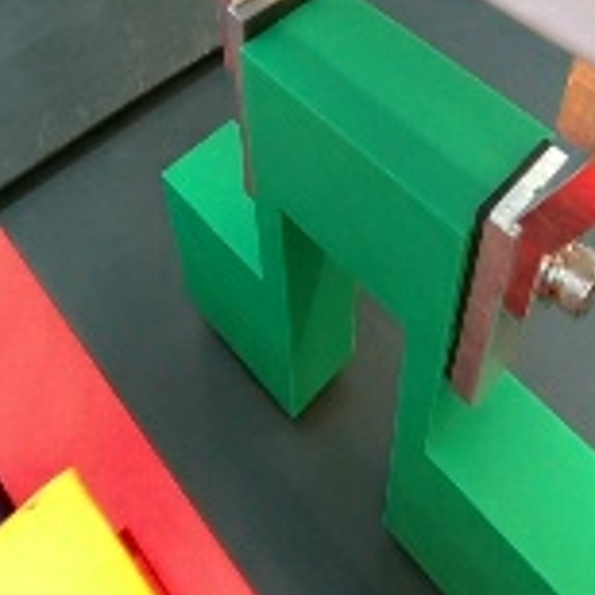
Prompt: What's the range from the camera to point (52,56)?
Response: 29.2 centimetres

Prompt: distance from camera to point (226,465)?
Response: 20.6 centimetres

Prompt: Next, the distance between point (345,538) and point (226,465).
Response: 4.6 centimetres

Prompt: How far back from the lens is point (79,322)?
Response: 24.6 centimetres

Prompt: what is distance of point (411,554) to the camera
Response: 17.6 centimetres

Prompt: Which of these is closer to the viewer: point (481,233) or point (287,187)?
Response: point (481,233)

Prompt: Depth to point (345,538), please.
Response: 18.8 centimetres

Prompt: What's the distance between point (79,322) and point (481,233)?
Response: 17.8 centimetres

